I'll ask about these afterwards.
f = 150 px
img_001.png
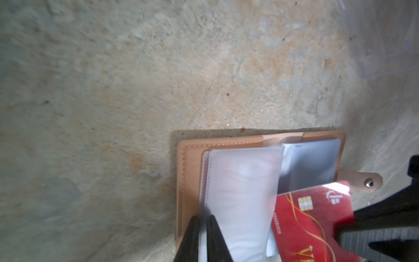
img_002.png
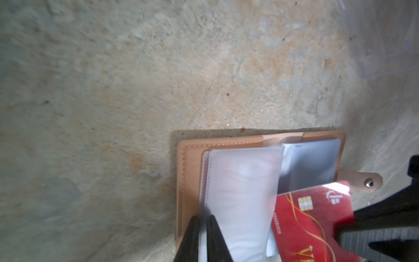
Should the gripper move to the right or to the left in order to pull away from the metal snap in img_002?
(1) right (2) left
2
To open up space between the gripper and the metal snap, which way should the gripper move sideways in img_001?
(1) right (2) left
2
